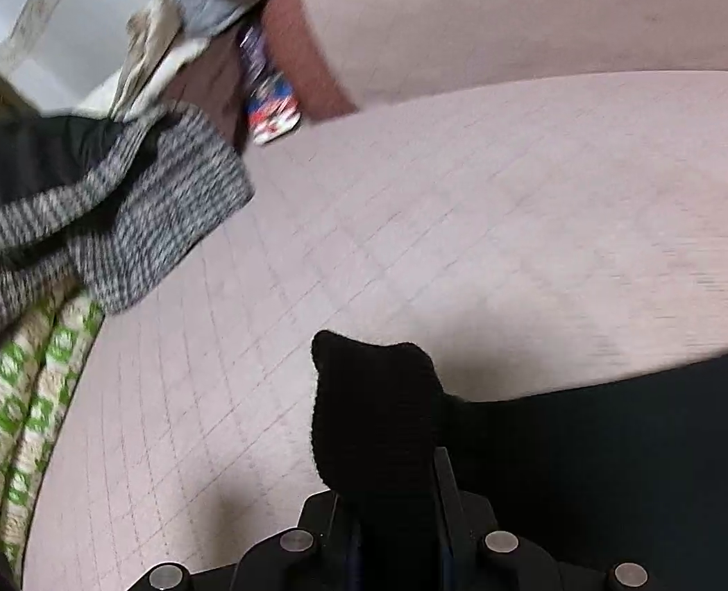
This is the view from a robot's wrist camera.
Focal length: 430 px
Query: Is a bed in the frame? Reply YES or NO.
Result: YES.
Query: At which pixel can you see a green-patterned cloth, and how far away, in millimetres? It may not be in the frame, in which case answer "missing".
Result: [36, 413], 386 millimetres
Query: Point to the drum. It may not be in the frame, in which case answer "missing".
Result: missing
